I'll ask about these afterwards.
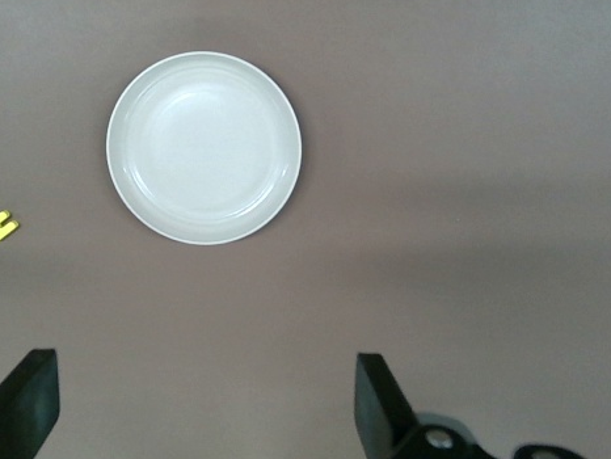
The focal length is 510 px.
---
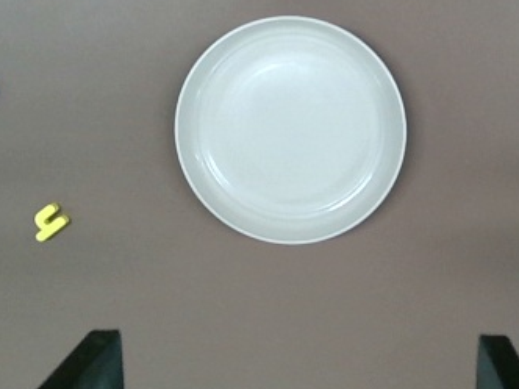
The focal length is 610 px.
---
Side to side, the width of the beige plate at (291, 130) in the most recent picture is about 20.0 cm.
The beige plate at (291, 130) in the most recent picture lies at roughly 53.9 cm from the camera.
